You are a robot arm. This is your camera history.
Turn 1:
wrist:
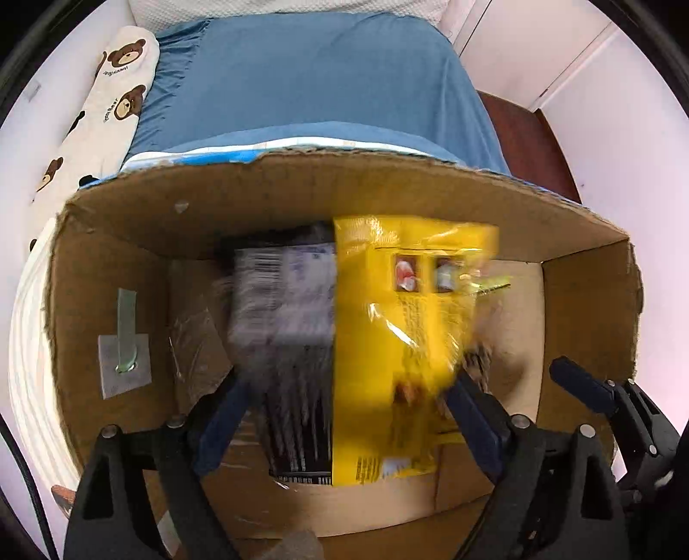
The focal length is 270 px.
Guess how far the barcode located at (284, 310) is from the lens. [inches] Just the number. 4.0
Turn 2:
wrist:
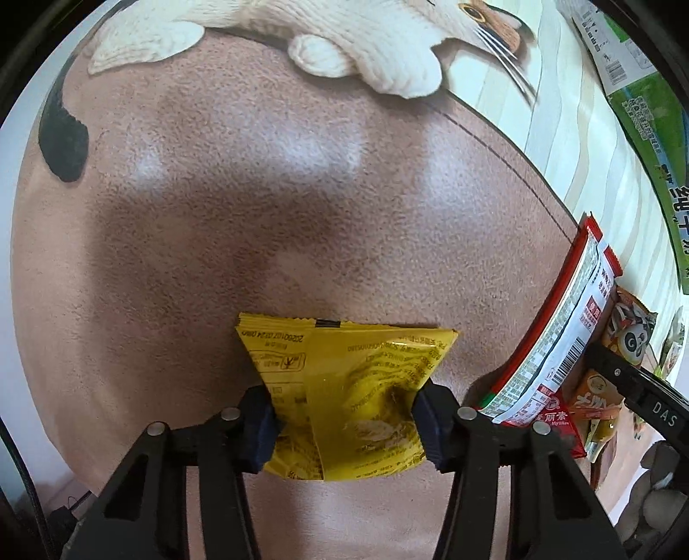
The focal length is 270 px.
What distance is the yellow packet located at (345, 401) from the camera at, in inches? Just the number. 3.2
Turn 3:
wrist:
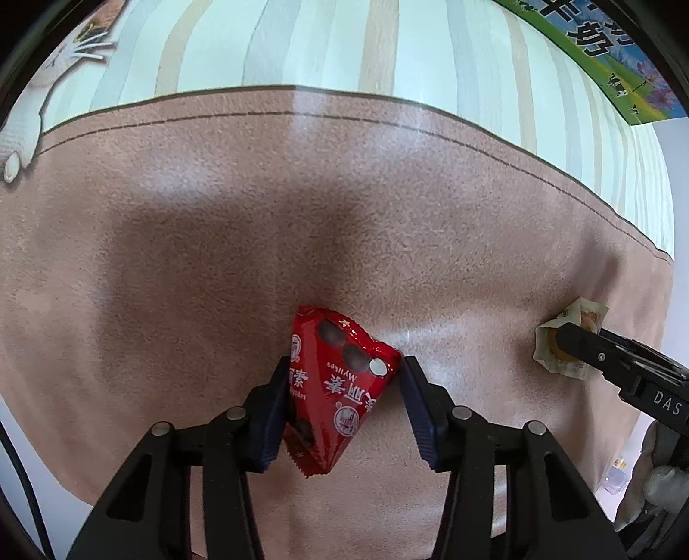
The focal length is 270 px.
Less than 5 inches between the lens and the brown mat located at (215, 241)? yes
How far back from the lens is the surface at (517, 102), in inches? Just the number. 3.8
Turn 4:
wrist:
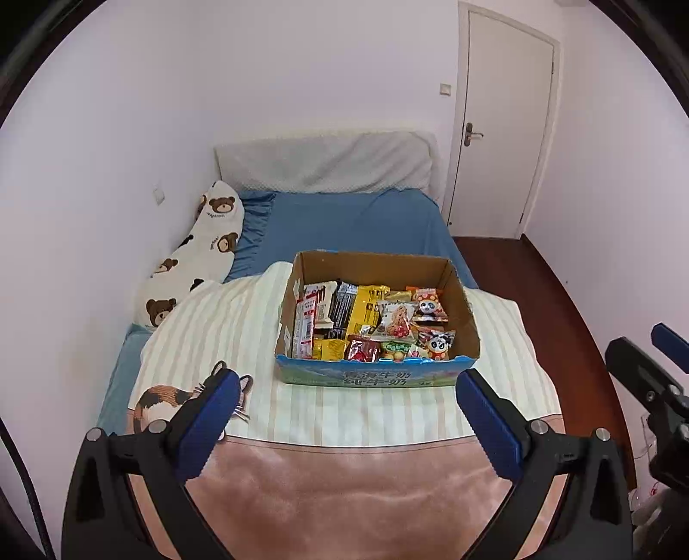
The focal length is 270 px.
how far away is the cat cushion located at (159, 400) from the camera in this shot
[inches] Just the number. 15.4
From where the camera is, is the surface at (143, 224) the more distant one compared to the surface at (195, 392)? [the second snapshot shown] no
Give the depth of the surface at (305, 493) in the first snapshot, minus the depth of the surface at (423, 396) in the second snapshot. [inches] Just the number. 3.1
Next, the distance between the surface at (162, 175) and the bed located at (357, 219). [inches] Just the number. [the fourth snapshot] 43.7
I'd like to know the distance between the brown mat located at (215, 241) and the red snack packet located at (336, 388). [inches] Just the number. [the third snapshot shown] 3.0
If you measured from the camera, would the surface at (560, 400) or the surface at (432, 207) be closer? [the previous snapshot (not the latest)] surface at (432, 207)
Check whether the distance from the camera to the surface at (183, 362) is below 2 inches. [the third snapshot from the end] no
